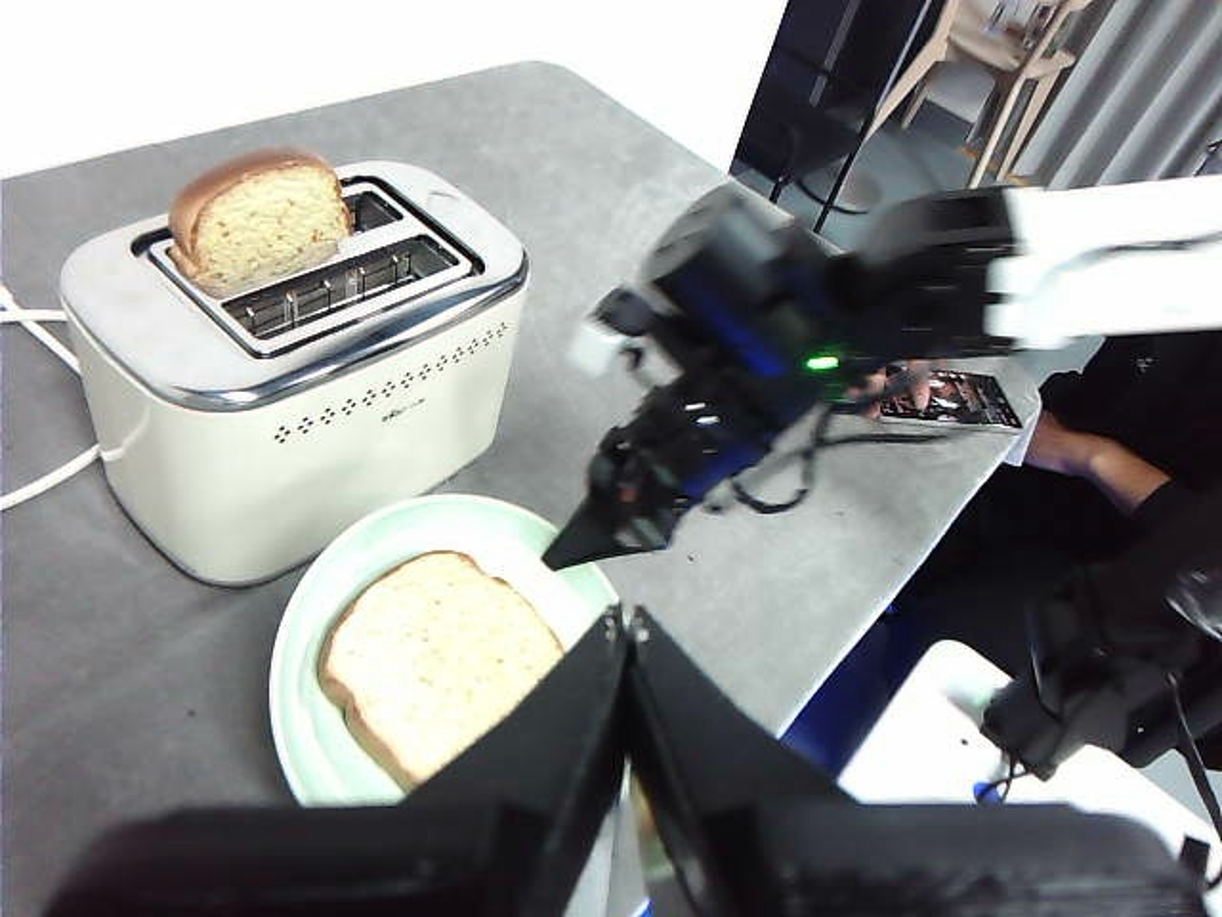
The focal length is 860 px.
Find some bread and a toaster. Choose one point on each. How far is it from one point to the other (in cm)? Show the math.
Bread: at (440, 648), depth ≈ 53.6 cm
Toaster: at (264, 415), depth ≈ 43.7 cm
Offset in the image plane ≈ 15.4 cm
Depth offset = 53.6 − 43.7 = 9.9 cm
Straight-line distance = √(offset in the image plane² + depth offset²) = √(15.4² + 9.9²) = 18.3 cm
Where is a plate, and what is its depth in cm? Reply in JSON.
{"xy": [329, 772], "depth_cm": 47.7}
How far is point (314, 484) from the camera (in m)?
0.505
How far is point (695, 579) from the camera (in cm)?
64.8
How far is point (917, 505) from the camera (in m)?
0.765
